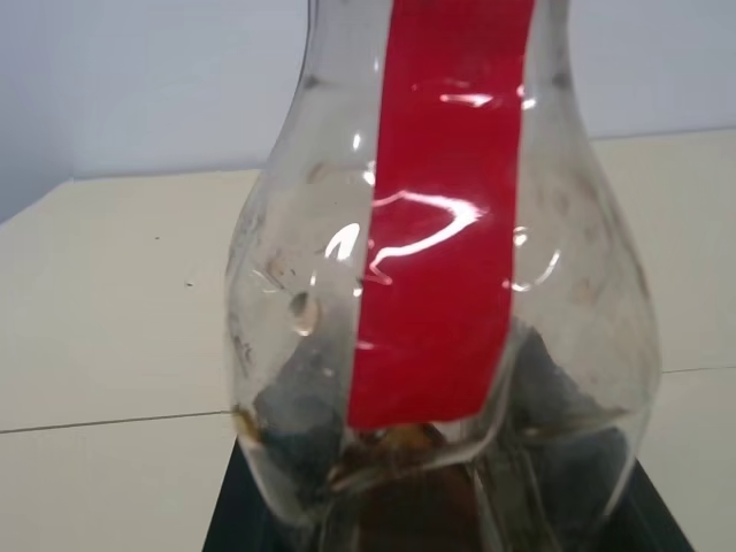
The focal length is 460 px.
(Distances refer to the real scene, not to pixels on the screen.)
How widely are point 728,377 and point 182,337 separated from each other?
0.281 metres

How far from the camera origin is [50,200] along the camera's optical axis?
0.489 m

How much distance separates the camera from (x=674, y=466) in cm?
16.7

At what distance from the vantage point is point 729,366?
0.683ft

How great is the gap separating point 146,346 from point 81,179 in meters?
0.387

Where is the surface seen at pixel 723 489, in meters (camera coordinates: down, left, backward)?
(0.075, -0.127, -0.158)

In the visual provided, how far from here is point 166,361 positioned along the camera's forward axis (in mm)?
244

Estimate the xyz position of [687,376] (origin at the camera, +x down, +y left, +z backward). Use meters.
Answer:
(0.045, -0.149, -0.207)

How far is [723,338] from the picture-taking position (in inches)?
8.82

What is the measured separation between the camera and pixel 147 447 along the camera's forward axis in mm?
196

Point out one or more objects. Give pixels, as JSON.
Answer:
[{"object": "plain red label strip", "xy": [443, 220]}]

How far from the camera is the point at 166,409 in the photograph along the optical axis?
0.702ft

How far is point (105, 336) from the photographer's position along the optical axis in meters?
0.267
